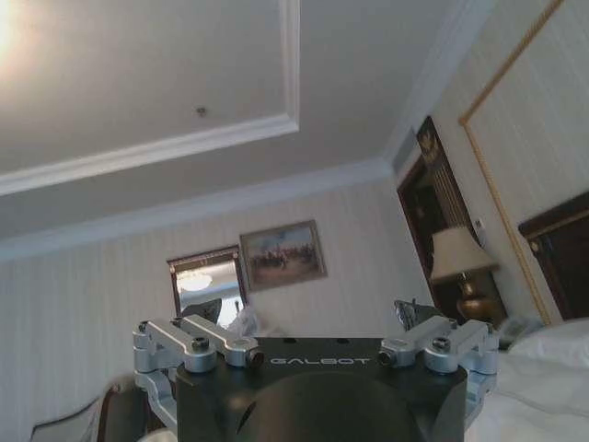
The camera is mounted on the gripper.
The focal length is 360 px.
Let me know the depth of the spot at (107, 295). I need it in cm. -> 350.5
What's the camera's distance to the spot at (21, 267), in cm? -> 359.5
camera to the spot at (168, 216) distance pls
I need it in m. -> 3.722
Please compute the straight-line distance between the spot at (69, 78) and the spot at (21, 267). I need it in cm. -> 244.0
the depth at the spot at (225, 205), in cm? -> 375.4
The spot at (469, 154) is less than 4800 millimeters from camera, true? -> yes
